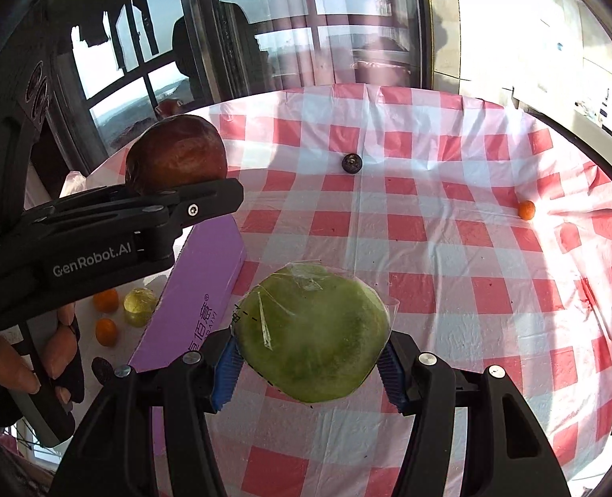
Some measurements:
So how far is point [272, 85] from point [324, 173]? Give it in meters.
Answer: 0.388 m
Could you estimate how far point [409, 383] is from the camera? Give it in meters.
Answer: 0.065 m
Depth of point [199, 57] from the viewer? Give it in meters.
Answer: 0.369 m
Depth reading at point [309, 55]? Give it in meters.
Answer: 0.545 m
